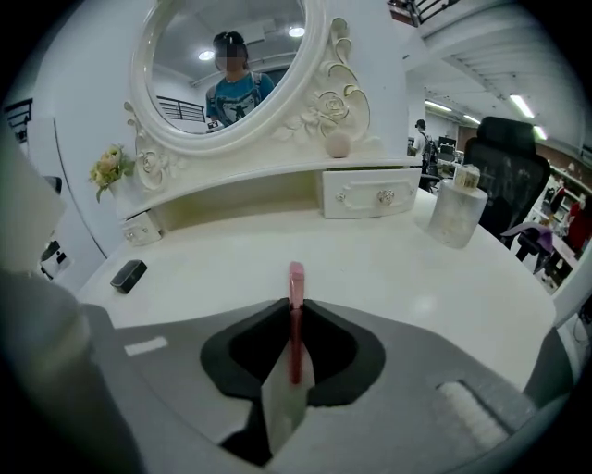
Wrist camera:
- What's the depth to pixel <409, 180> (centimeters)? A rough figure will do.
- 18 centimeters.
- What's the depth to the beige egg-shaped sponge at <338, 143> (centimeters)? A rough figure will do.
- 18 centimeters.
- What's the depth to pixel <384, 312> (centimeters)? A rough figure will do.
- 10 centimeters.
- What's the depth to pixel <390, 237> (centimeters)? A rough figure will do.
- 17 centimeters.
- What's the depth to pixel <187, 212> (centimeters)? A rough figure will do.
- 35 centimeters.
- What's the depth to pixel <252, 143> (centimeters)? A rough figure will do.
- 27 centimeters.
